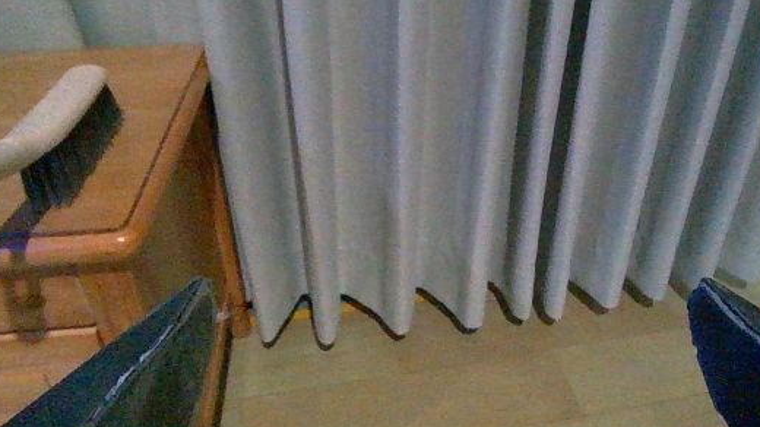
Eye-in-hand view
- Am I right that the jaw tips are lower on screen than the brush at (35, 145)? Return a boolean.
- True.
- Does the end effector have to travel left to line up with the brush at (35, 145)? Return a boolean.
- True
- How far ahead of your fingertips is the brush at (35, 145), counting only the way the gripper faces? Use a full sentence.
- Looking down the gripper's axis, the fingertips are behind the brush at (35, 145) by 29.1 cm.
